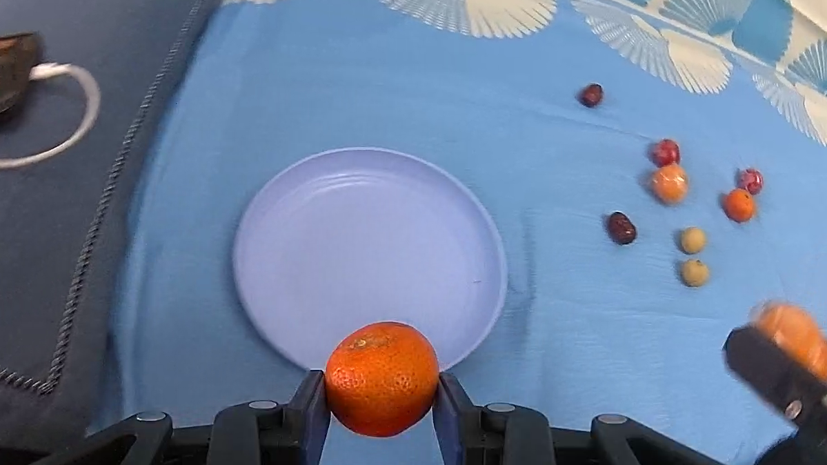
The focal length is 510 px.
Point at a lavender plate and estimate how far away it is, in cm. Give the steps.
Position in the image: (329, 240)
Endpoints: (232, 257), (505, 258)
Size in pixels = sqrt((505 - 232)^2 + (258 - 257)^2) = 273 px
Actual size: about 20.1 cm
Depth = focal length * actual size / size in pixels = 510 * 20.1 / 273 = 37.5 cm
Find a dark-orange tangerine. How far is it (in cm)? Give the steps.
Position in the image: (381, 380)
Endpoints: (324, 380), (439, 380)
Size in pixels = 439 - 324 = 115 px
Actual size: about 3.1 cm
Depth = focal length * actual size / size in pixels = 510 * 3.1 / 115 = 13.7 cm
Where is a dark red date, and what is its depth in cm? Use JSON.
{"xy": [621, 227], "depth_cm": 42.5}
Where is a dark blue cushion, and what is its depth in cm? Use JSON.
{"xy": [19, 212], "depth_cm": 24.3}
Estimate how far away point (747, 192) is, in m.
0.462
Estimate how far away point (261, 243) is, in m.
0.371
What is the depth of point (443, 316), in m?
0.371
